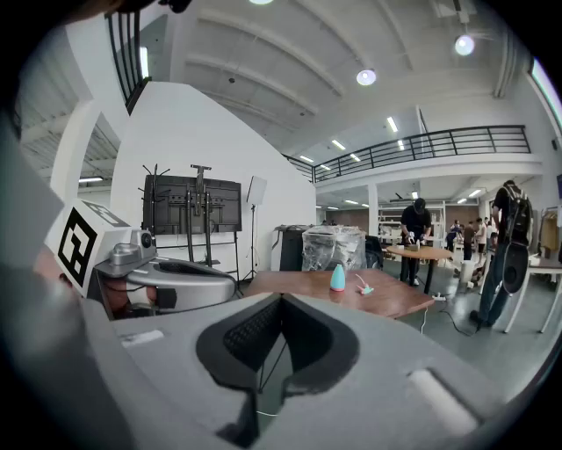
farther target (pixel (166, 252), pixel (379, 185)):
Pixel (379, 185).
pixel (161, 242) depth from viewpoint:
1.19m.
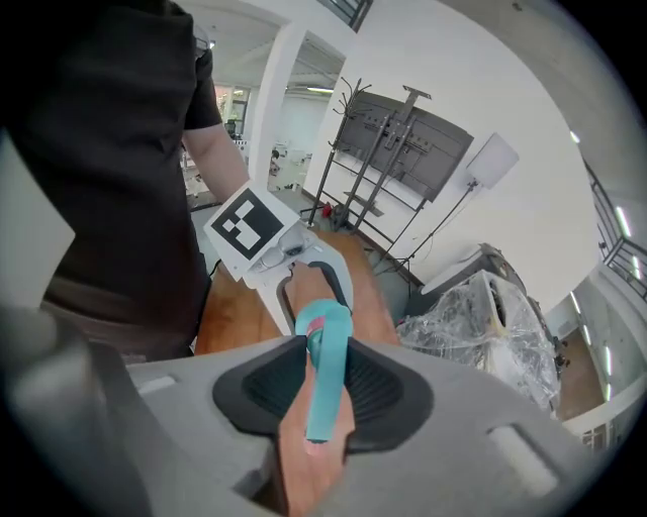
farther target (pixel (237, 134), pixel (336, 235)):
Pixel (237, 134).
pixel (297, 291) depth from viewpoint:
0.46m.
